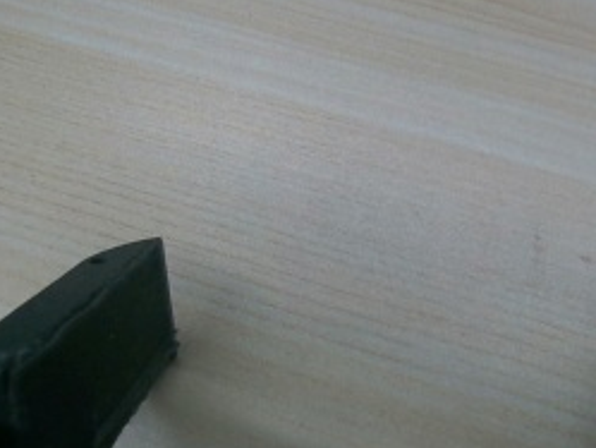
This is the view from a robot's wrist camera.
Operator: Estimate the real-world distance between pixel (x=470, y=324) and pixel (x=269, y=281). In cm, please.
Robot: ~4.0 cm
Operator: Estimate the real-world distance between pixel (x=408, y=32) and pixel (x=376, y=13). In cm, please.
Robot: ~1.0 cm
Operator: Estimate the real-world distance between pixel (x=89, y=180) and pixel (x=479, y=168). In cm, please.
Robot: ~8.5 cm
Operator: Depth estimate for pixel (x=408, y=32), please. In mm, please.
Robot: 130 mm.
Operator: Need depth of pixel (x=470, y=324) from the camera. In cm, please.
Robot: Estimated at 9.6 cm.
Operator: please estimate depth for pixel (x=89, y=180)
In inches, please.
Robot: I'd estimate 4.8 in.
